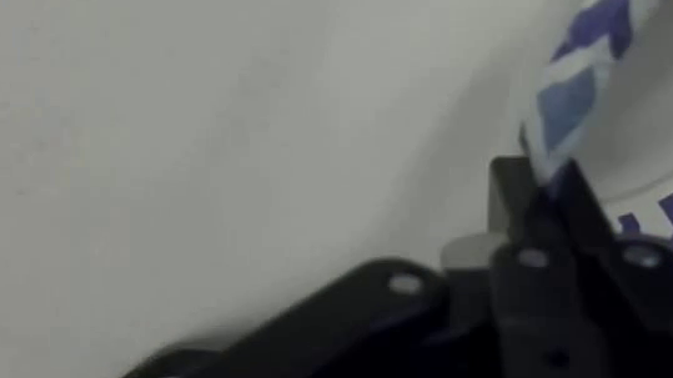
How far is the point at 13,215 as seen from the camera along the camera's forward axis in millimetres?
218

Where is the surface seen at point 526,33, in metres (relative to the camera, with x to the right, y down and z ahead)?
(0.049, -0.040, 0.231)

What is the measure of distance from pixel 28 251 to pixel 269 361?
0.14 m

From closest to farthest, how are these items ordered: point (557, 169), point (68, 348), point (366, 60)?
point (557, 169) < point (366, 60) < point (68, 348)

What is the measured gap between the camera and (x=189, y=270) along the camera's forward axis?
0.24 m

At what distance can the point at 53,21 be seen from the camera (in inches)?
7.68

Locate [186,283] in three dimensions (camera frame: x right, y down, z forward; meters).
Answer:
(-0.039, 0.024, 0.243)

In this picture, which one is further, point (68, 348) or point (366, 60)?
point (68, 348)

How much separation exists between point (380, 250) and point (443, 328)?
0.441 feet

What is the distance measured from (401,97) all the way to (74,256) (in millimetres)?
89

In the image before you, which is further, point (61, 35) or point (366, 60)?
point (366, 60)

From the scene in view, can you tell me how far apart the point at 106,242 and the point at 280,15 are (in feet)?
0.23

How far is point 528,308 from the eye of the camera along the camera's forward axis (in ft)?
0.37

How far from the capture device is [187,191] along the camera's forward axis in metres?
0.23

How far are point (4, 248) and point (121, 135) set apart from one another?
0.04 metres

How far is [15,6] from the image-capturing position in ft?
0.63

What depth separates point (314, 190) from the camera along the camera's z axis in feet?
0.78

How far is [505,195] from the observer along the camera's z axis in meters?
0.15

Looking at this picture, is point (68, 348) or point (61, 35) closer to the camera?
point (61, 35)

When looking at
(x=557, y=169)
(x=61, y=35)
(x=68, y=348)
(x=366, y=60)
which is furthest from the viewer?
(x=68, y=348)

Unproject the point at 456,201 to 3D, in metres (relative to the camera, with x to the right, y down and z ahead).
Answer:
(0.034, 0.003, 0.255)

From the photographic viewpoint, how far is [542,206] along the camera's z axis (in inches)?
5.71

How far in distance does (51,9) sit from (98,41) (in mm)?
12
